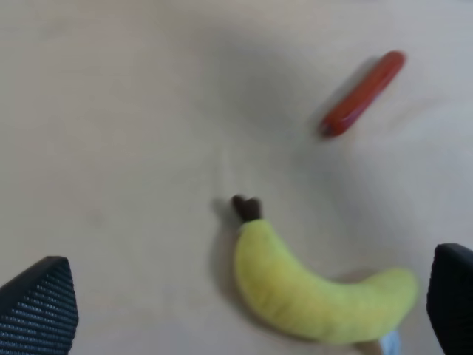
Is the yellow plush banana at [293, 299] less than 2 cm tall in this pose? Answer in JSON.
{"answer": false}
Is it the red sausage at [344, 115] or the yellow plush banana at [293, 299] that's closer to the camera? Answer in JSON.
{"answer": "yellow plush banana"}
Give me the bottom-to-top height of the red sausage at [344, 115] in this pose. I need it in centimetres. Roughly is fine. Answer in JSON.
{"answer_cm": 2}
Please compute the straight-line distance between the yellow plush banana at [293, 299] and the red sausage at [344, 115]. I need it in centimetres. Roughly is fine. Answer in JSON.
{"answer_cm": 22}
